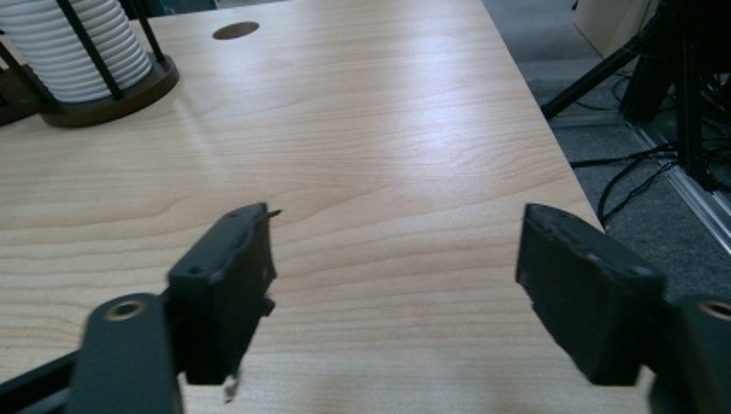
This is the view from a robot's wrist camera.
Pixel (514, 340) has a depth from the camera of 13 centimeters.
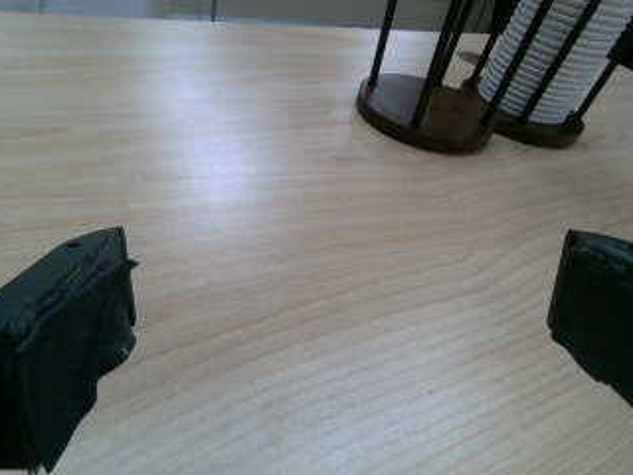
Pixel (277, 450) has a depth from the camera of 14 centimeters.
